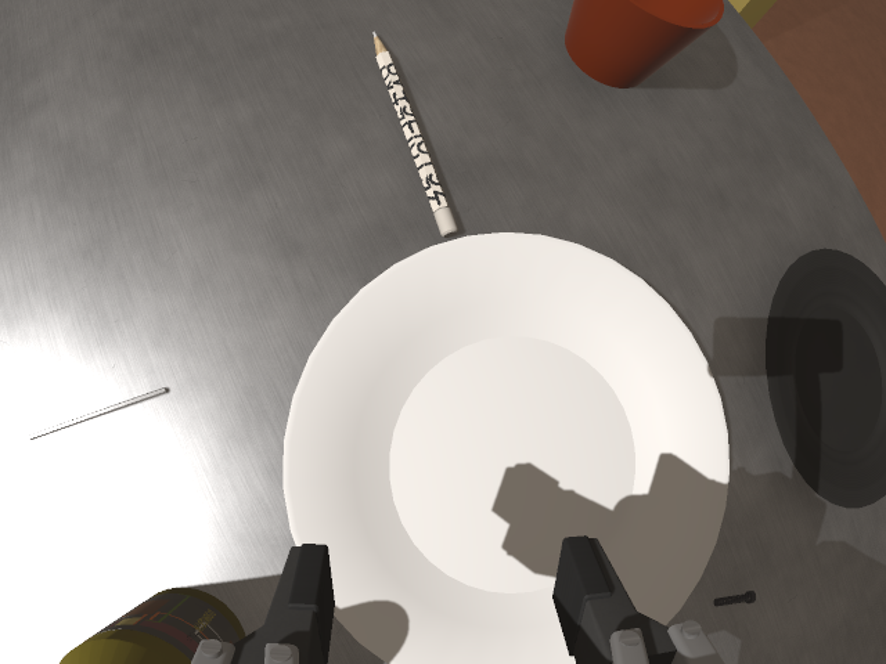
[request] Does the ray from the fingers go within 0.033m of the plate at (503, 448)?
[reply] No.
[request] Give the lateral move that would center the gripper on the pencil. Answer in a sentence.
[reply] The lateral move that lines the hand up with the pencil is 0.004m to the left.
[request] What is the projected distance from the fingertips to the plate at (842, 378) along the approach direction? Answer in a sentence.
[reply] Along where the gripper points, the separation between its tips and the plate at (842, 378) is 0.163m.
[request] What's the horizontal offset of the driver bit from the tool tip in this view? Answer in a sentence.
[reply] Seen from the wrist camera, the driver bit is offset from the fingertips by 0.160m to the left.
[request] Distance of the bolt from the gripper fingertips? Tell me briefly.
[reply] Straight-line range from the fingertips to the bolt: 0.229m.
[request] In this image, is the cup less than 0.5m from the tips of the fingers?
[reply] Yes.
